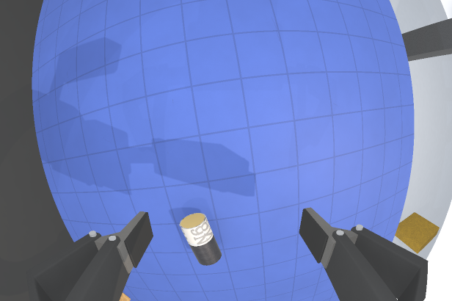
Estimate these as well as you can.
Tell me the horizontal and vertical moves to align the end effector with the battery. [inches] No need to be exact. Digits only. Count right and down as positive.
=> [-1, 1]
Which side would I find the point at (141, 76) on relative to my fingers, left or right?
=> left
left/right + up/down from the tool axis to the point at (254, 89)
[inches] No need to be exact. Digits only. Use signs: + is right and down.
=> [1, -4]
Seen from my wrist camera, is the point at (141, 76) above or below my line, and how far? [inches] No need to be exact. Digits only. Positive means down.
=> -4
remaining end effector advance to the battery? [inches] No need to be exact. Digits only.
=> 1
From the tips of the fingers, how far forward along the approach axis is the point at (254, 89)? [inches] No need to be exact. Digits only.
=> 2
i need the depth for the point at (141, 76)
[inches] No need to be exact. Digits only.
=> 6
